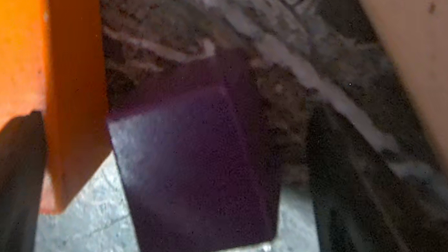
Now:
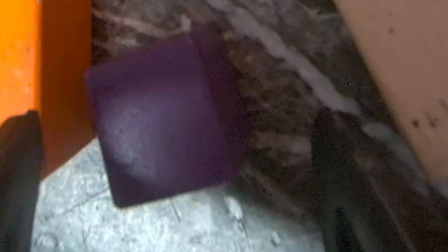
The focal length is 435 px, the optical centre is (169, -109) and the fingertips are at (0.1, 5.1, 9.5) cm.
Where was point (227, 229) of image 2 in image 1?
out of view
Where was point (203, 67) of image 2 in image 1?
[230, 101]
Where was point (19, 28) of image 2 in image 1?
[27, 51]
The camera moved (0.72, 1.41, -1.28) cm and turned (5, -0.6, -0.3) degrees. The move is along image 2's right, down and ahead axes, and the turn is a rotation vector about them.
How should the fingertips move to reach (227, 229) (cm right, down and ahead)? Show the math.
Same point in image 1: out of view, so can't triangulate
Depth by eye ≈ 11.6 cm
Right of the camera ≈ 1.6 cm
Down from the camera ≈ 8.4 cm
Offset = (right, down, depth) − fingertips = (1.6, 8.4, 11.6) − (0.1, 5.1, 9.5) = (1.5, 3.3, 2.1) cm
Is that point where the fingertips would close? no
